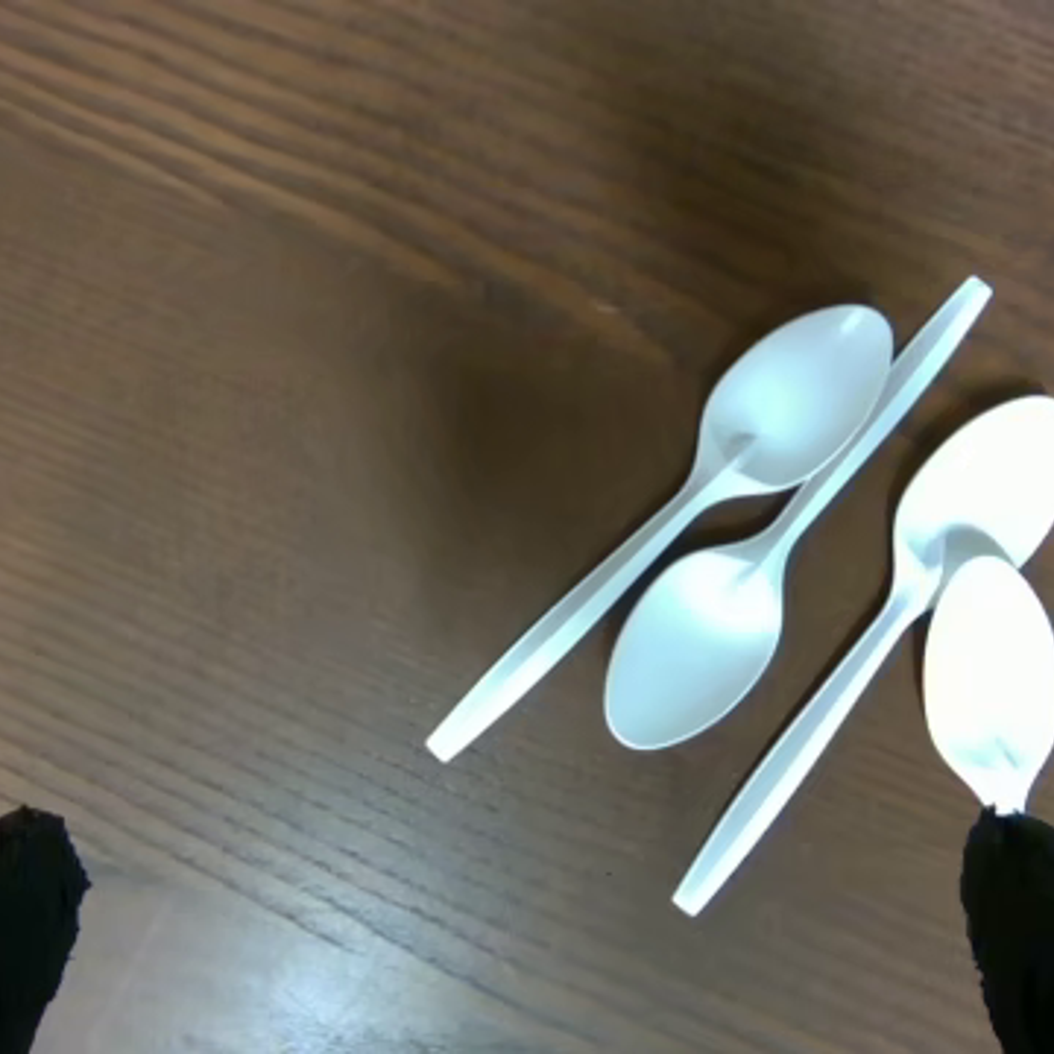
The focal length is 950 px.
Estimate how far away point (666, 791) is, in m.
0.257
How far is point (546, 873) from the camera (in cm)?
25.4
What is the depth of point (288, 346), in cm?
27.0
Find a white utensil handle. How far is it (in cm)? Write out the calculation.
Position in the image: (786, 765)
Edges: (681, 909), (913, 592)
Apparent span = √((913 − 681)² + (909 − 592)²) = 393 px
True span ≈ 10.6 cm
Distance from the camera = focal length × true span / apparent span = 950 × 10.6 / 393 = 25.6 cm
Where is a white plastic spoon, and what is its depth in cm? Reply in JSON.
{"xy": [993, 668], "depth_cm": 25.1}
